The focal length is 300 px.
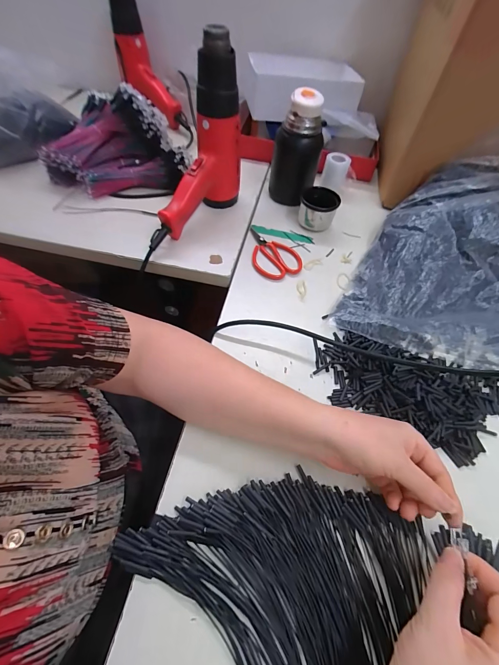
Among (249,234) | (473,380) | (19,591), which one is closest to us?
(19,591)

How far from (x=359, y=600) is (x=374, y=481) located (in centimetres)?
10.0

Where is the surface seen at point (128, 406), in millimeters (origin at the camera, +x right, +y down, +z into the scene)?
(-199, 122, 504)

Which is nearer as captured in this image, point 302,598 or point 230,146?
point 302,598

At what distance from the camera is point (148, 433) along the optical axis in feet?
1.655

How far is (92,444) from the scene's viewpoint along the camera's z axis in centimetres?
30.1

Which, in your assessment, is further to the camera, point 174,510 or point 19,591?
point 174,510

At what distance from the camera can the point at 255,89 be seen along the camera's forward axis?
77.0 centimetres

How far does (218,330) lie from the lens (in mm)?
414

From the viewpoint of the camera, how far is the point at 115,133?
566 mm

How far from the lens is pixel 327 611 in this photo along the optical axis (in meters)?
0.259

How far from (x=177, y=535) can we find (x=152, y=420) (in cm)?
26.1

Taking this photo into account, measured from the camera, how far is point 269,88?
0.742 m

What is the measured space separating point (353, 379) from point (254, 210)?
1.218 ft

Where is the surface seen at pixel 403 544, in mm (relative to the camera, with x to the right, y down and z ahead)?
(149, 205, 294)

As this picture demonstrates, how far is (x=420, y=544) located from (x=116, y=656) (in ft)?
0.917

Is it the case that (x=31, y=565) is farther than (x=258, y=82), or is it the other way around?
(x=258, y=82)

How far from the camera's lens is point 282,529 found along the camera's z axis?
0.936 ft

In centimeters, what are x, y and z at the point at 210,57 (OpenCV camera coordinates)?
(-5.2, -36.7, 40.8)

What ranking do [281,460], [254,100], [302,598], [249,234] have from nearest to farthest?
[302,598] → [281,460] → [249,234] → [254,100]

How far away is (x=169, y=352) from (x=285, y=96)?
76.0 centimetres

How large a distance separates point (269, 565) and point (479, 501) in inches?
9.16

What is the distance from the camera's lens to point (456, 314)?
423 mm
